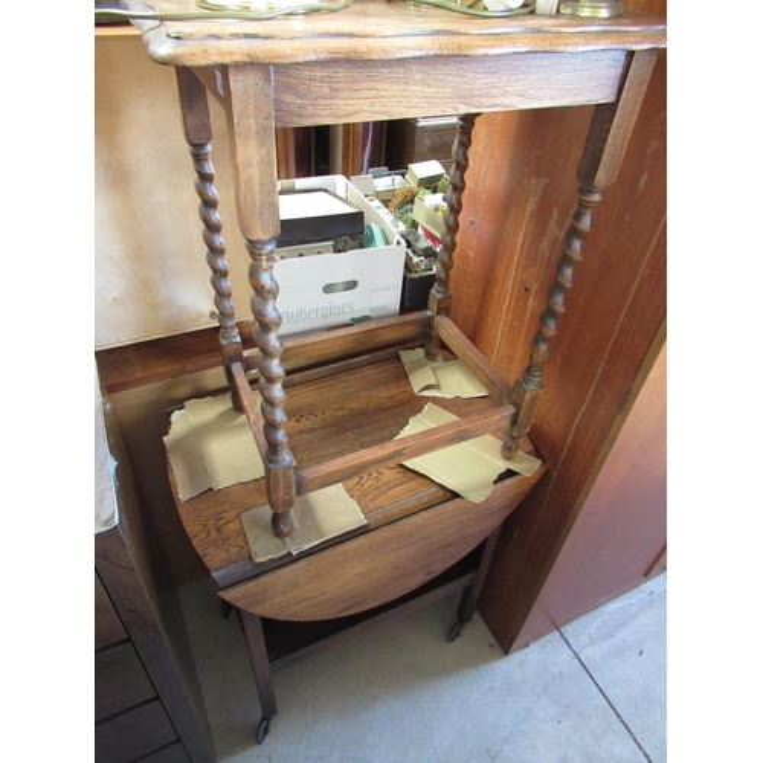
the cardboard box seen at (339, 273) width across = 0.32 m
